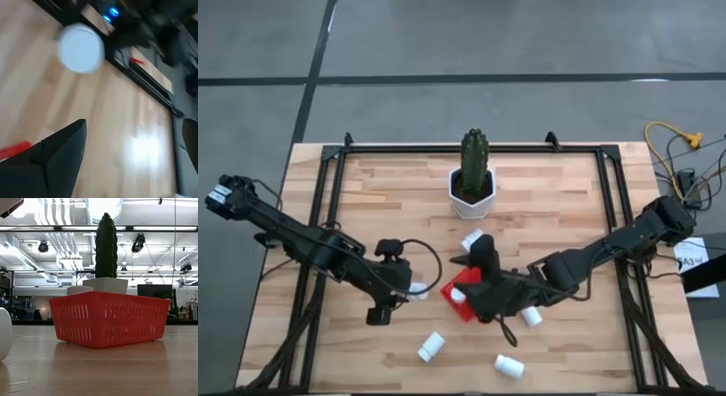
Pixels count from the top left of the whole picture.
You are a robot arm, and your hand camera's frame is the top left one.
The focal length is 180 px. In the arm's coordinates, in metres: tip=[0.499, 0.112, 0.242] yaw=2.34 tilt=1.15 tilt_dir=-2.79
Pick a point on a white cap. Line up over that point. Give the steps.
White cap: at (80, 49)
Spot straight below the gripper: (15, 185)
Offset right in the image ≈ -0.036 m, ignoring height (the point only appears right of the landing spot because of the viewpoint)
Offset up in the image ≈ 0.071 m
Image right, in the arm's axes = (cos(yaw), sin(yaw)) = (cos(2.34), sin(2.34)) = (-0.696, 0.718)
Image up, in the arm's axes = (-sin(yaw), cos(yaw)) = (-0.718, -0.696)
Move = offset right * image right + offset up * image up = -0.036 * (-0.696, 0.718) + 0.071 * (-0.718, -0.696) = (-0.026, -0.075) m
New position = tip + move = (0.499, 0.112) + (-0.026, -0.075) = (0.473, 0.037) m
Length of the move = sqrt((-0.026)^2 + (-0.075)^2) = 0.079 m
Lined up before moving (within 0.02 m)? 0.079 >= 0.02, so no
